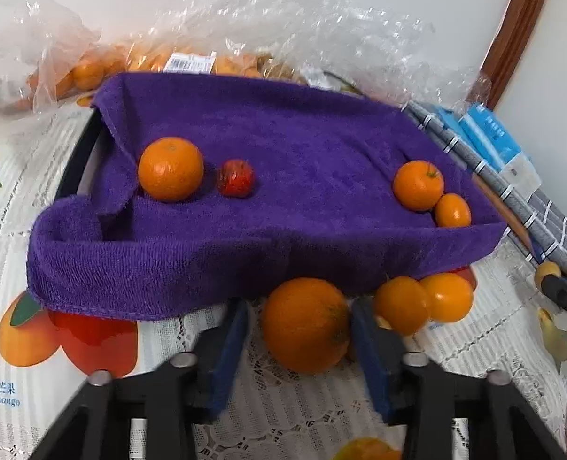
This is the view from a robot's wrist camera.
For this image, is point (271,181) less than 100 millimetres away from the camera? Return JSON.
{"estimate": false}
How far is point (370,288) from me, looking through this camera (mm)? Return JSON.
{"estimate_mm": 159}
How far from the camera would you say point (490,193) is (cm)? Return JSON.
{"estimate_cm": 26.4}
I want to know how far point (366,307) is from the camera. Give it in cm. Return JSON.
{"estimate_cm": 10.8}
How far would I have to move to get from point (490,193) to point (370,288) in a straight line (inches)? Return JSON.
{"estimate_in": 8.8}
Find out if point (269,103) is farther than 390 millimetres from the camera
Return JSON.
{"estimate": false}
